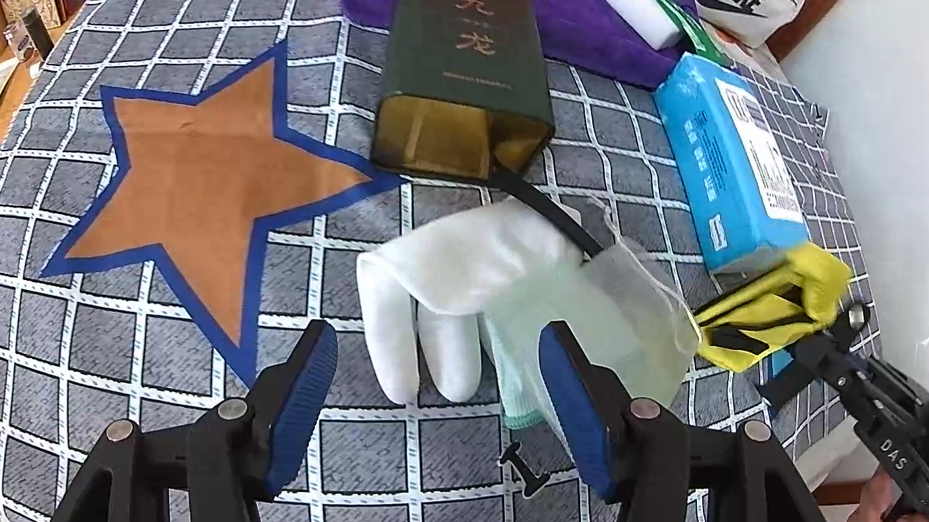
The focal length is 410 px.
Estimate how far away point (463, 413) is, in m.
0.171
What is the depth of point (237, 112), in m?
0.204
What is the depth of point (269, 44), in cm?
23.2
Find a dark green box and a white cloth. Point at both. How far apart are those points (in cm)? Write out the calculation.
Dark green box: pixel (465, 87), depth ≈ 16.7 cm
White cloth: pixel (457, 261), depth ≈ 17.4 cm
Gap across the image ≈ 7.4 cm
Depth gap = 17.4 - 16.7 = 0.7 cm
Straight-line distance = √(gap across the image² + depth gap²) = √(7.4² + 0.7²) = 7.4 cm
